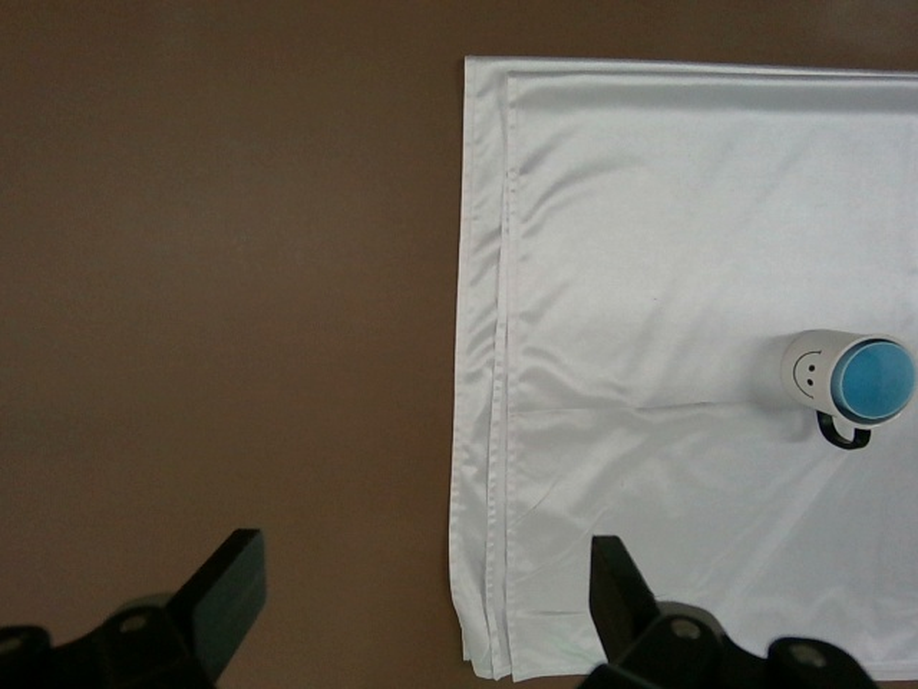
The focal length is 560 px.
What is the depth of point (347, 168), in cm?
57.8
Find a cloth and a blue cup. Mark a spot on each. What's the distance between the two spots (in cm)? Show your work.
Cloth: at (667, 218), depth ~ 59.4 cm
Blue cup: at (875, 373), depth ~ 53.5 cm
Gap in the image plane ~ 24.4 cm
Depth gap = 59.4 - 53.5 = 5.9 cm
Straight-line distance = sqrt(gap in the image plane**2 + depth gap**2) = sqrt(24.4**2 + 5.9**2) = 25.1 cm
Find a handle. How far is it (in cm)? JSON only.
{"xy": [862, 434], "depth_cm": 57.2}
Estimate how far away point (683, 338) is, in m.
0.61
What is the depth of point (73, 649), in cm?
10.5
